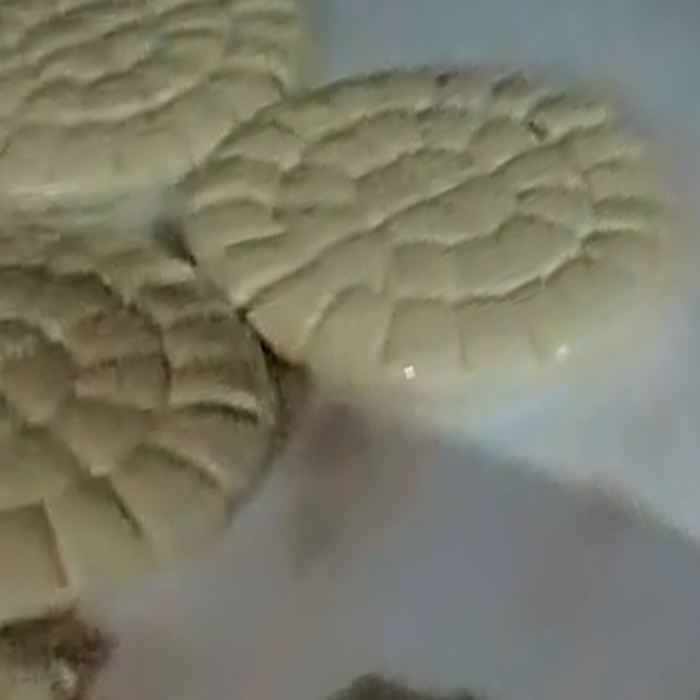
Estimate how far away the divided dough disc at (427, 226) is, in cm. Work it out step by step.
Edge pixels: (195, 263), (660, 168)
True size ~ 25.2 cm
Size in pixels = sqrt((660 - 195)**2 + (263 - 168)**2) = 475 px
Focal length ~ 1580 px
Depth = focal length * true size / size in pixels = 1580 * 25.2 / 475 = 83.8 cm
